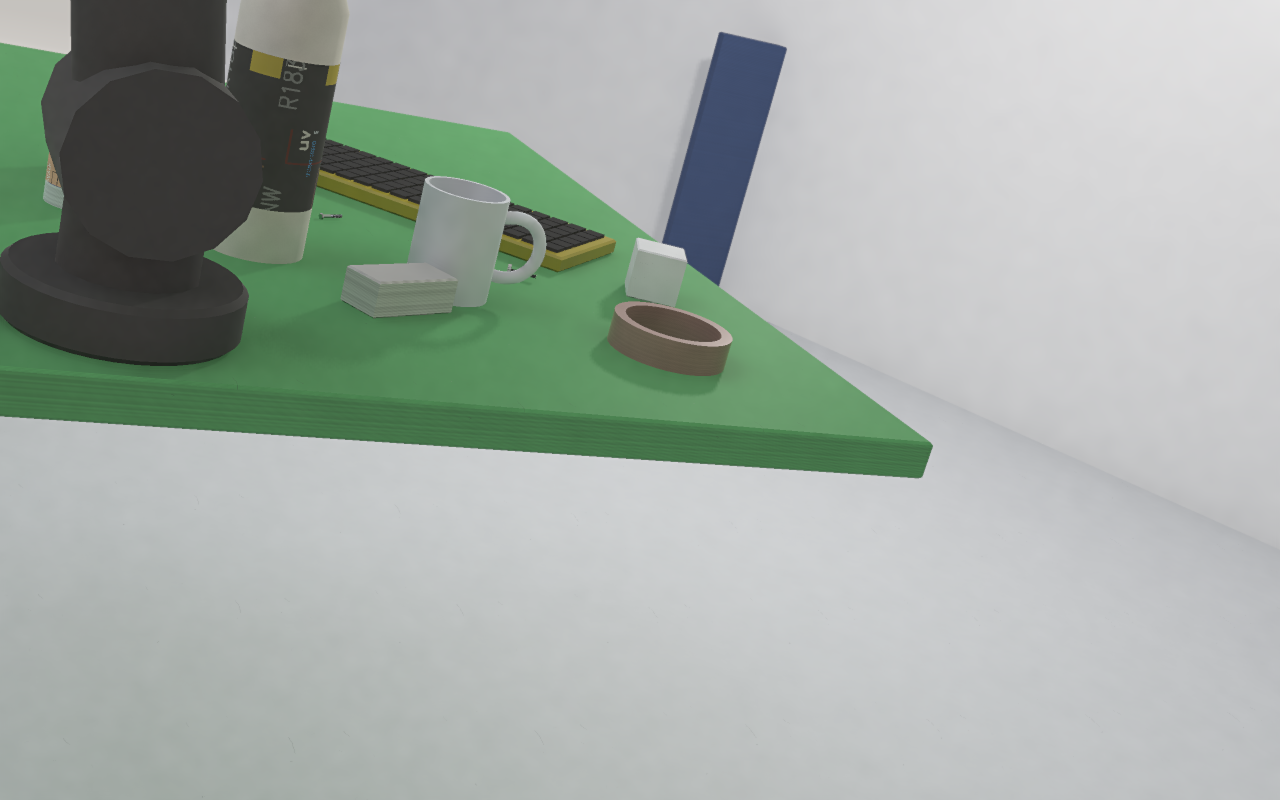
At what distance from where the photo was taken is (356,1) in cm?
529.2

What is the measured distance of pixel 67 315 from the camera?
85.5cm

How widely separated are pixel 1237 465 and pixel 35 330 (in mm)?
3374

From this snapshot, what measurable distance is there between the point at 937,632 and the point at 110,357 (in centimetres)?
206.6

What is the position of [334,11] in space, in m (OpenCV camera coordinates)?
(-0.216, -0.274, 1.074)

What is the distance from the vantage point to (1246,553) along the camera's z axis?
357.9 cm

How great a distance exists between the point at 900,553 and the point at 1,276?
2339 mm

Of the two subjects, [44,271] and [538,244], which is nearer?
[44,271]

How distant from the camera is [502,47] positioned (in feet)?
16.170

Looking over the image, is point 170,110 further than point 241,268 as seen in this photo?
No

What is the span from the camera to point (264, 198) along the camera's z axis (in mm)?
1100

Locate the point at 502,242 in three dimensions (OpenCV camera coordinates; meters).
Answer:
(-0.119, -0.137, 1.320)

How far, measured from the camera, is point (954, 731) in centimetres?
237.2

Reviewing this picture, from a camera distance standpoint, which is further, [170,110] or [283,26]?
[283,26]

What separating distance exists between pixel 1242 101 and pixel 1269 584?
113.9cm

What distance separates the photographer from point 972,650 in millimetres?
2671

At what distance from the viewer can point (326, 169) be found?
1.376 metres

